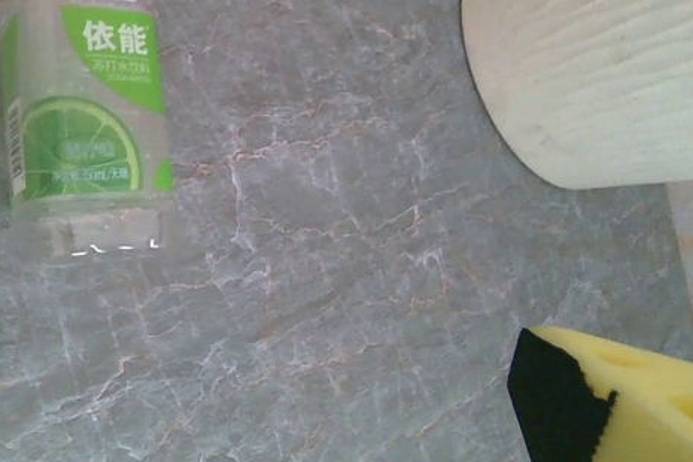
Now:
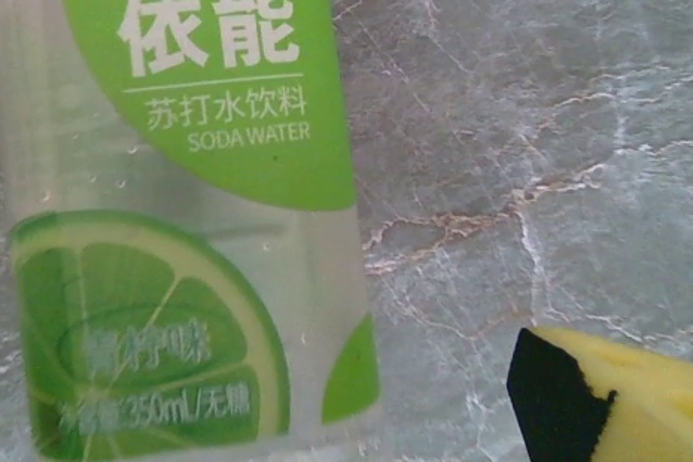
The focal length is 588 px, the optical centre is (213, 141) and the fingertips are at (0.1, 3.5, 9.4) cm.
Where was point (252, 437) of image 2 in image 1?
[128, 188]
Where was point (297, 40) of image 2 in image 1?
[146, 47]
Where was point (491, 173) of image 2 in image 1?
[217, 145]
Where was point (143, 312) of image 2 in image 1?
[89, 136]
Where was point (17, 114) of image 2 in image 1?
[39, 59]
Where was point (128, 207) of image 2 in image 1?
[85, 97]
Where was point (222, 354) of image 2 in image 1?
[118, 155]
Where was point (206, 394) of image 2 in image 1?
[112, 169]
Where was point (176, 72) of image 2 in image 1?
[104, 50]
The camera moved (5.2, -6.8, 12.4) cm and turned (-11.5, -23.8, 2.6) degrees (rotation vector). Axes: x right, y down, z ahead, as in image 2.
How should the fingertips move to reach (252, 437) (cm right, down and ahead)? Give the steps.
Match in image 1: (128, 188)
Lens distortion: small
With the camera's turn undone = (128, 188) rotated by (11.5, 23.8, -2.6) degrees = (377, 66)
Shift in y = 66 − 437 = -371 px
Pixels from centre = 66 − 141 = -75 px
Depth = (focal length × move down − pixels from centre × move ahead) ÷ shift = (588 × (-6.8) − (-75) × 12.4) ÷ (-371) = (-3998.4 − (-930)) ÷ (-371) = -3068.4 ÷ (-371) = 8.3 cm
Right of the camera = (x − centre x) × depth ÷ focal length = (252 − 213) × 8.3 ÷ 588 = 0.6 cm
Down from the camera = (y − centre y) × depth ÷ focal length = (437 − 141) × 8.3 ÷ 588 = 4.2 cm
From the fingertips = (right, down, depth) − fingertips = (0.6, 4.2, 8.3) − (0.1, 3.5, 9.4) = (0.5, 0.7, -1.1) cm
Would closing now pinch that exact spot? yes
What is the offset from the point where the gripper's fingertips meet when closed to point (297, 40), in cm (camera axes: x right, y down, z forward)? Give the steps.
Match in image 1: (146, 47)
Lens distortion: small
With the camera's turn undone = (146, 47) rotated by (11.5, 23.8, -2.6) degrees = (393, -90)
Shift in y = -90 − 40 = -130 px
Pixels from centre = -90 − 141 = -231 px
Depth = (focal length × move down − pixels from centre × move ahead) ÷ shift = (588 × (-6.8) − (-231) × 12.4) ÷ (-130) = (-3998.4 − (-2864.4)) ÷ (-130) = -1134 ÷ (-130) = 8.7 cm
Right of the camera = (x − centre x) × depth ÷ focal length = (297 − 213) × 8.7 ÷ 588 = 1.2 cm
Down from the camera = (y − centre y) × depth ÷ focal length = (40 − 141) × 8.7 ÷ 588 = -1.5 cm
From the fingertips = (right, down, depth) − fingertips = (1.2, -1.5, 8.7) − (0.1, 3.5, 9.4) = (1.1, -5.0, -0.7) cm
Would closing now pinch that exact spot? no
